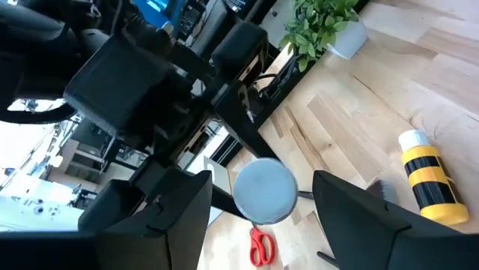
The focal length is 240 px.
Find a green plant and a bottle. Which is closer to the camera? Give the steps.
Green plant: at (322, 19), depth: about 37.7 cm
Bottle: at (439, 201), depth: about 22.0 cm
Comparison: 22.0 < 37.7
Closer to the camera: bottle
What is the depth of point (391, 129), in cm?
32.2
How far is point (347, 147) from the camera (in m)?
0.366
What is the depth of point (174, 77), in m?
0.161
